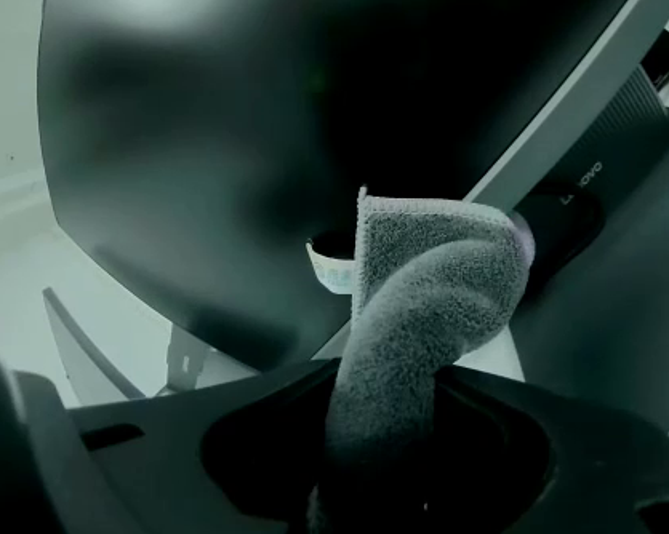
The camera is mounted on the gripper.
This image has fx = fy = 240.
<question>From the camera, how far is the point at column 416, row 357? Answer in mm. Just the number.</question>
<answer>80</answer>
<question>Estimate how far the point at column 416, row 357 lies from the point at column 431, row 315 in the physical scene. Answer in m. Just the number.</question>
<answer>0.016</answer>
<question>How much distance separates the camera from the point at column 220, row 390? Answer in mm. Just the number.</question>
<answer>70</answer>
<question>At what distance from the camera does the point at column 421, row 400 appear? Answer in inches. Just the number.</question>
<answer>3.1</answer>
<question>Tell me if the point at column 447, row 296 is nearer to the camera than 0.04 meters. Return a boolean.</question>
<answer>false</answer>
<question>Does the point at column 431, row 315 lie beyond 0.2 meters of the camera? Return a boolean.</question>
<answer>false</answer>
